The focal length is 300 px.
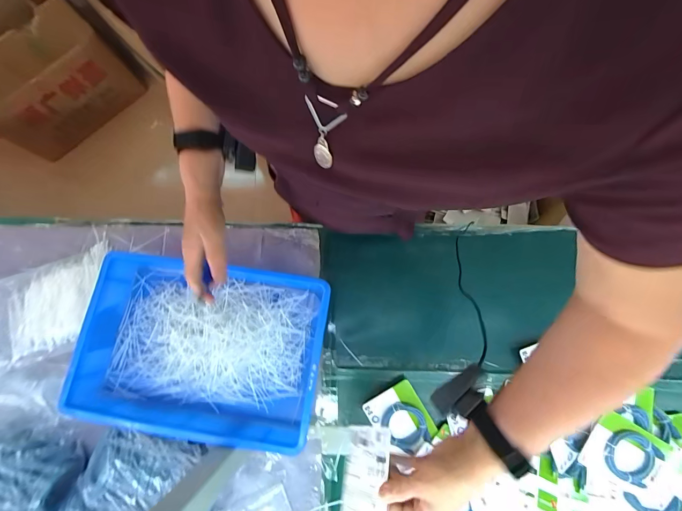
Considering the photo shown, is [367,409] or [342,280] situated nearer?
[367,409]

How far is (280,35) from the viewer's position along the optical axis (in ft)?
0.599

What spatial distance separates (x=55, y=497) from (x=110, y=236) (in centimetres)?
46.5

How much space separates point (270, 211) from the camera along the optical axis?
1.472m

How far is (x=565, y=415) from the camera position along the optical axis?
0.274 meters

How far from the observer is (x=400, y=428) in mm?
560

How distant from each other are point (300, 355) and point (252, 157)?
14.57 inches

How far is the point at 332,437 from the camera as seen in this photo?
1.872ft

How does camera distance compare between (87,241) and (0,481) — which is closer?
(0,481)

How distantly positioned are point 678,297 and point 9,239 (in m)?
1.065

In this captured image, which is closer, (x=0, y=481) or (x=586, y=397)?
(x=586, y=397)

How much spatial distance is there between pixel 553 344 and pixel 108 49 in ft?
6.349

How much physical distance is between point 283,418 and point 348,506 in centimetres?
20.9

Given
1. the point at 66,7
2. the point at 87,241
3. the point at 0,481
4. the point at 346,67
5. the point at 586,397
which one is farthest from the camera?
the point at 66,7

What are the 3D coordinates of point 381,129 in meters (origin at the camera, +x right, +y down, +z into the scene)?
(0.028, -0.088, 0.209)

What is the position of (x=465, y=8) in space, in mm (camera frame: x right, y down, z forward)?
(56, -111, 135)

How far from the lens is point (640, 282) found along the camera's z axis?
0.242m

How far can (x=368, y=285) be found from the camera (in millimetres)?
666

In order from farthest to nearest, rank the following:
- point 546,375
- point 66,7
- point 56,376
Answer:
point 66,7
point 56,376
point 546,375

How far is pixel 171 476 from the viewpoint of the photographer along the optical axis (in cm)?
49.7

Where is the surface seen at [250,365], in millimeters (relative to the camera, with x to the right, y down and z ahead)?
(-169, 206, 563)

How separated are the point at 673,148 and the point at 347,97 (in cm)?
17.0

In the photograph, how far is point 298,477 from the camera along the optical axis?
55.9 centimetres
